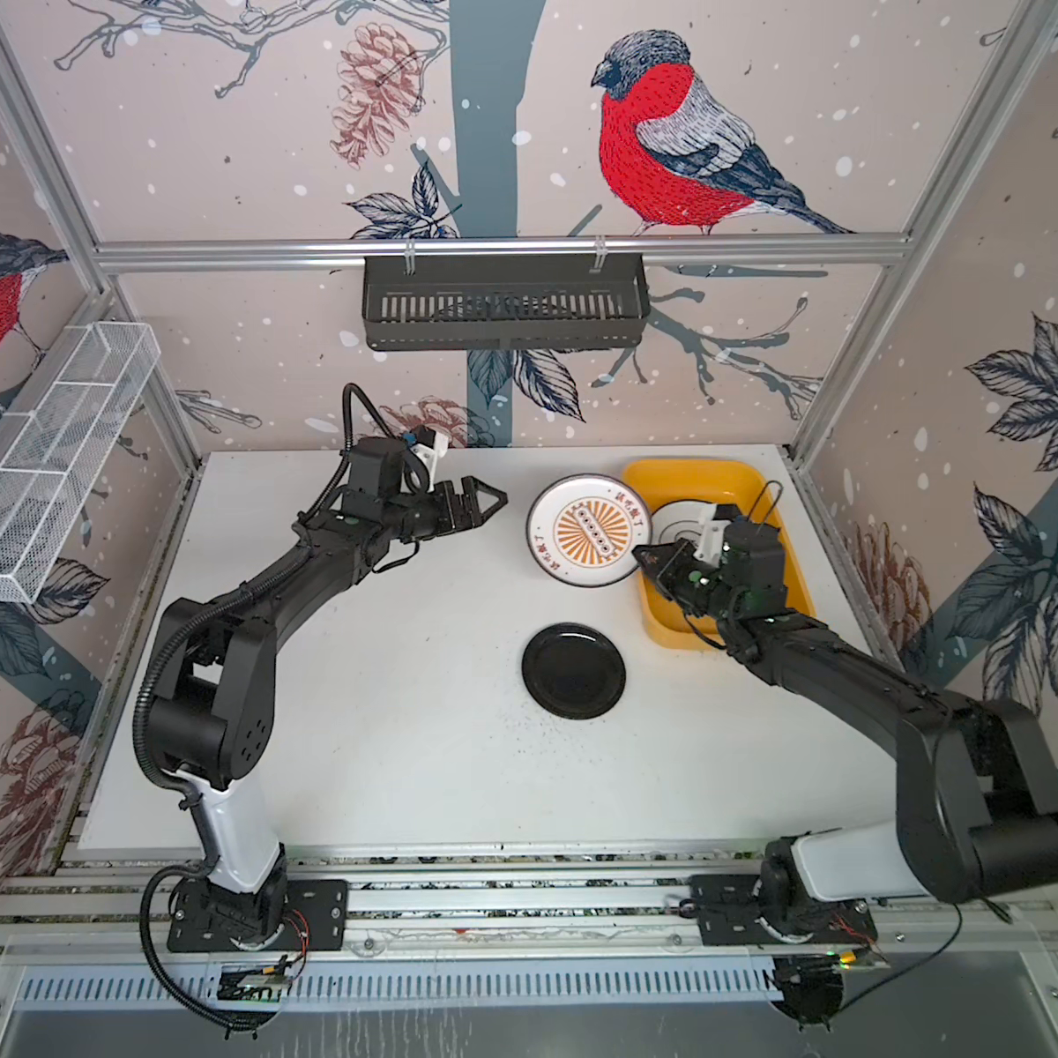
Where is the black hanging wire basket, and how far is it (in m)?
(421, 303), 1.078 m
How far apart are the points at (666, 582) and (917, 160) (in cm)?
66.9
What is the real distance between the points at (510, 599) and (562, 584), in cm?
11.6
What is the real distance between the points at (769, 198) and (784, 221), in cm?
4.5
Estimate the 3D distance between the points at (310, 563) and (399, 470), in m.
0.175
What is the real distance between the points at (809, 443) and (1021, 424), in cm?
46.5
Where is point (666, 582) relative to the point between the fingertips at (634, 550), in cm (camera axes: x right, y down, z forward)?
1.5, 3.3, -9.9
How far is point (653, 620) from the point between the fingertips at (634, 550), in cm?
10.7
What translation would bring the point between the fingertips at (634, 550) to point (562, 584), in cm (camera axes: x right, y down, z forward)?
-10.2, 4.6, -0.8
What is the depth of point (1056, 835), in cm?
43.6
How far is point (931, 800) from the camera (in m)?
0.445
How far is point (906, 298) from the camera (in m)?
0.981
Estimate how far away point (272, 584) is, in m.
0.560
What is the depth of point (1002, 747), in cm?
47.6
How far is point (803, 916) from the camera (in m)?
0.680
